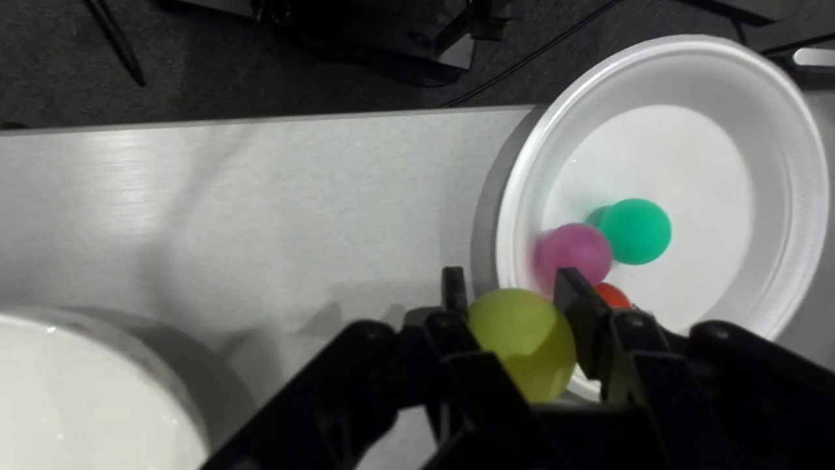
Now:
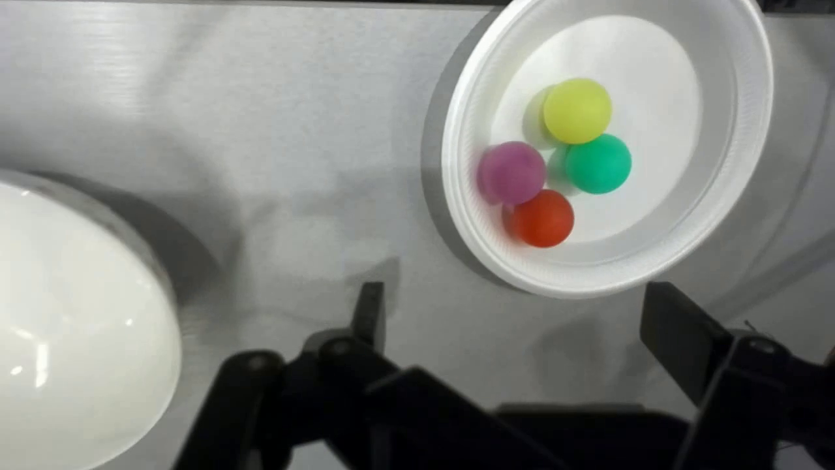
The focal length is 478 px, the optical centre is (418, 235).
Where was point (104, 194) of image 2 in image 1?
[135, 325]
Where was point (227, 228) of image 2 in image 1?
[266, 354]
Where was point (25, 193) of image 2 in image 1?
[50, 330]
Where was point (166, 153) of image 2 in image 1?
[203, 276]
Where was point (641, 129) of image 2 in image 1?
[694, 213]
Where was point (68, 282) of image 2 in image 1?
[85, 432]
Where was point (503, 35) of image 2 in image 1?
[551, 130]
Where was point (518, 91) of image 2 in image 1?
[566, 184]
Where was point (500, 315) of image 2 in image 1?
hidden
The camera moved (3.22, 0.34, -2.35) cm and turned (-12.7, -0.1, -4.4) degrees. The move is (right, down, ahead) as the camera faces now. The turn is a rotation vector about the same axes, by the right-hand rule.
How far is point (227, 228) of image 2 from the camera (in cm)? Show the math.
Match in image 1: (266, 354)
Lens distortion: small
Without the rotation = (266, 354) rotated by (12.7, 0.1, 4.4) degrees = (267, 234)
Disparity in x = 267 - 227 = 40 px
Pixels from centre = 267 - 418 = -151 px
Depth = (focal length × move right - pixels from centre × move ahead) / disparity = (478 × 3.22 - (-151) × (-2.35)) / 40 = (1539.16 - 354.85) / 40 = 1184.31 / 40 = 29.6 cm
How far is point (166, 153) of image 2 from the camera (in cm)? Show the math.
Match in image 1: (203, 276)
Lens distortion: small
Without the rotation = (203, 276) rotated by (12.7, 0.1, 4.4) degrees = (204, 153)
Disparity in x = 204 - 166 = 38 px
Pixels from centre = 204 - 418 = -214 px
Depth = (focal length × move right - pixels from centre × move ahead) / disparity = (478 × 3.22 - (-214) × (-2.35)) / 38 = (1539.16 - 502.9) / 38 = 1036.26 / 38 = 27.3 cm
